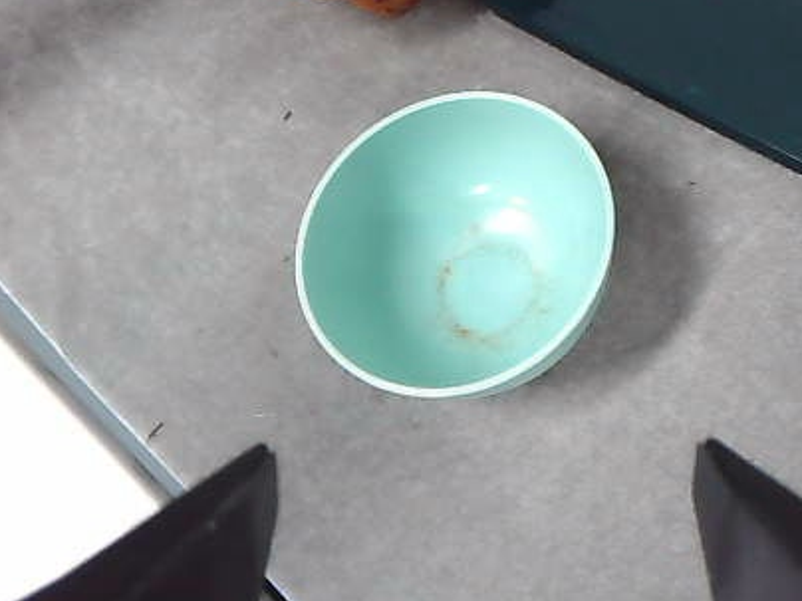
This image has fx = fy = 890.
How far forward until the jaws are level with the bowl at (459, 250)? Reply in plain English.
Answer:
Around 25.1 centimetres to go.
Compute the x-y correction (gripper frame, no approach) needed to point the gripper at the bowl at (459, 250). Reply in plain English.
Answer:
It's 1.1 centimetres left and 6.3 centimetres down.
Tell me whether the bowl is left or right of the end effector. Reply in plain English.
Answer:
That's left.
